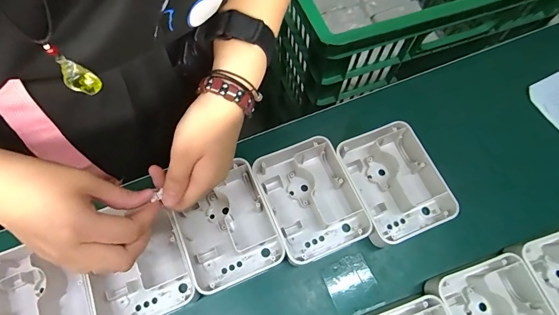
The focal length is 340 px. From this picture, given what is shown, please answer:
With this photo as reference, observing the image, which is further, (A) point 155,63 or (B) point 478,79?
(B) point 478,79

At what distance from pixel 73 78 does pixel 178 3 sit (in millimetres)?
87

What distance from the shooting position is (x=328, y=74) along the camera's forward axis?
1.595ft

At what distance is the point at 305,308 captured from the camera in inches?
14.43

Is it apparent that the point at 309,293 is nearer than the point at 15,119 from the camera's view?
No

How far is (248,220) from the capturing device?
0.400 m

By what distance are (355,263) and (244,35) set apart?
0.268 meters

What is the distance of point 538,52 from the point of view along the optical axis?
0.487 m

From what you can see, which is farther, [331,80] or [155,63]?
[331,80]

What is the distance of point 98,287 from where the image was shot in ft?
1.185

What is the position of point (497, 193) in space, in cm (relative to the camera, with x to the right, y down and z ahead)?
(34.2, 5.7, 52.9)

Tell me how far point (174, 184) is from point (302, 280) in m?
0.189

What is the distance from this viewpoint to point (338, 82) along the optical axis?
0.523 meters

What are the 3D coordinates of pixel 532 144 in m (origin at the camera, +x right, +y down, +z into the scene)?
(0.356, -0.019, 0.475)

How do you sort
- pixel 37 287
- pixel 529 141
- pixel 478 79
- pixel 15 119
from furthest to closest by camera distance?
1. pixel 478 79
2. pixel 529 141
3. pixel 37 287
4. pixel 15 119

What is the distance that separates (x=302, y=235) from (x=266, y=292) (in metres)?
0.074

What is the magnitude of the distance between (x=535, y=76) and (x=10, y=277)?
69.8 cm

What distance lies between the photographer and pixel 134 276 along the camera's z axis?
0.369 meters

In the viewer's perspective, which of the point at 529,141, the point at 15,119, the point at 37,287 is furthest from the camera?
the point at 529,141

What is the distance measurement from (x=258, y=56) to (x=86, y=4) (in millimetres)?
141

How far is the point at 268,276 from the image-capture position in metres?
0.382

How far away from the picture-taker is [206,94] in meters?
0.276

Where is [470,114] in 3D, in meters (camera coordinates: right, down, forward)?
(0.310, -0.070, 0.547)
